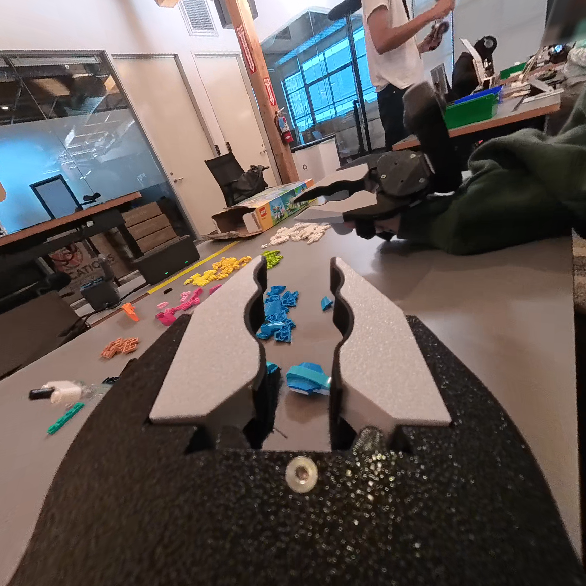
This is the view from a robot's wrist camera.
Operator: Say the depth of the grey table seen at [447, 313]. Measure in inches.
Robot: 9.1 inches.
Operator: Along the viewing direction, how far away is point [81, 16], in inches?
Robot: 118.2 inches.
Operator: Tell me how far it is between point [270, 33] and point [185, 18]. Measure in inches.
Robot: 50.1 inches.
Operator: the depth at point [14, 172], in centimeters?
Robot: 283.9 centimeters.
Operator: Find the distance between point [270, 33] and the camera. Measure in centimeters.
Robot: 421.6 centimeters.
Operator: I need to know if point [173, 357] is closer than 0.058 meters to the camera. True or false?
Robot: False.
